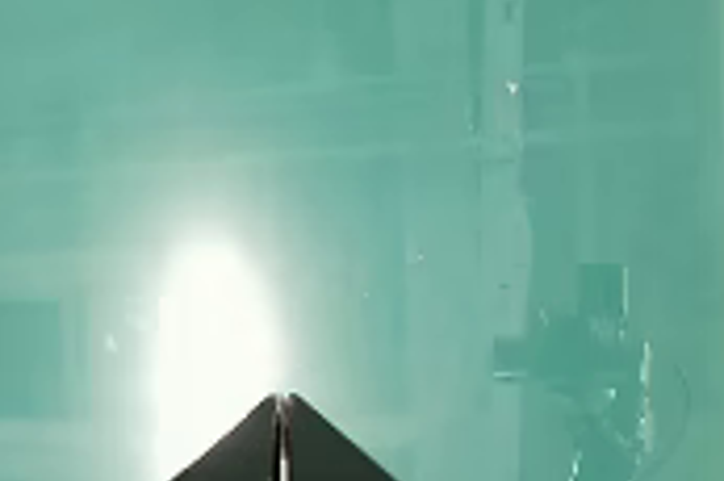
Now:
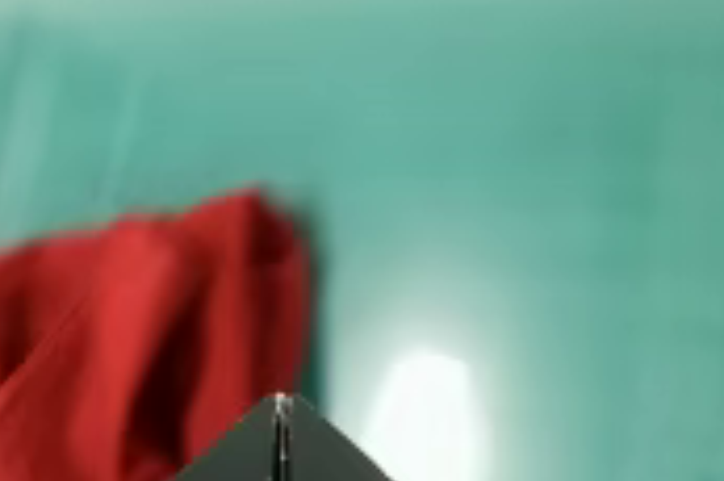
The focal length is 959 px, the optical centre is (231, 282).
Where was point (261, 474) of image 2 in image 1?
on the gripper
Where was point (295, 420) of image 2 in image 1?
on the gripper
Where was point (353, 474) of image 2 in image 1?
on the gripper
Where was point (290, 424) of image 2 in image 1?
on the gripper
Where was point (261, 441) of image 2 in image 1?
on the gripper
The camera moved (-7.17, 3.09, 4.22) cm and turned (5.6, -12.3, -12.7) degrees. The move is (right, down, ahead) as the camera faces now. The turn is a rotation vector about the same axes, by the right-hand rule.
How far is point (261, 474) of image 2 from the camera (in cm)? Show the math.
In image 1: it moves with the camera, so can't triangulate
Depth by eye ≈ 13.3 cm
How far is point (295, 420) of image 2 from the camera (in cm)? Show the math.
In image 1: it moves with the camera, so can't triangulate
Depth by eye ≈ 15.6 cm
